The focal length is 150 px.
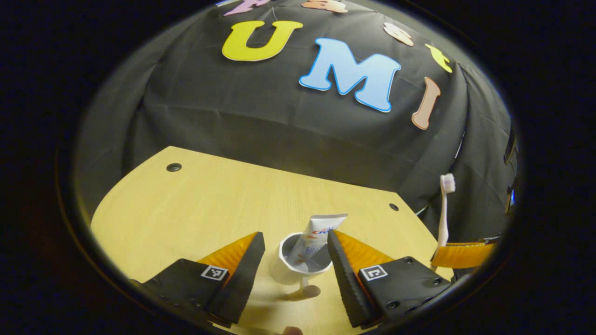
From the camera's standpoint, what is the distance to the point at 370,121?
54.6 cm

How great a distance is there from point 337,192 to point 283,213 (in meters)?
0.271

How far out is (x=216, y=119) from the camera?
503 millimetres

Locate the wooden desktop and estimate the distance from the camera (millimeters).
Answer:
(209, 200), 331 millimeters

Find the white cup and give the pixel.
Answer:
(305, 264)

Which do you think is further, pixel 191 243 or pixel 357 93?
pixel 357 93

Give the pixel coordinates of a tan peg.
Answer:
(302, 292)

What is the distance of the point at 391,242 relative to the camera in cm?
36.1

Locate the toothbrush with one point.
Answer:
[445,209]

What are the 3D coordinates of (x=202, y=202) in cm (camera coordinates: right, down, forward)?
(-24.1, 8.5, 31.5)

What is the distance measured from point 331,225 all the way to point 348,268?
0.084m

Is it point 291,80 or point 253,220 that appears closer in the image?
point 253,220

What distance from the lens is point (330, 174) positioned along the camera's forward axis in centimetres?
65.2

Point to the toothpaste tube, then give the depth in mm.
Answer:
(317,235), 164 mm

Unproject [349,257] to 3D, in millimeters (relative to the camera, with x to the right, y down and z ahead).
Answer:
(39, 72, 89)

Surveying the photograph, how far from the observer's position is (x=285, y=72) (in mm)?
439

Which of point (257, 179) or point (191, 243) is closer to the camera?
point (191, 243)

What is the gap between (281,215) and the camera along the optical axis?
0.370 meters

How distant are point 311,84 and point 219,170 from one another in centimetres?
48.9

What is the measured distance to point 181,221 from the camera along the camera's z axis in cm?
23.7

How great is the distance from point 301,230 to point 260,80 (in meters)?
0.585

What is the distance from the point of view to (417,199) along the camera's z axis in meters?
0.760
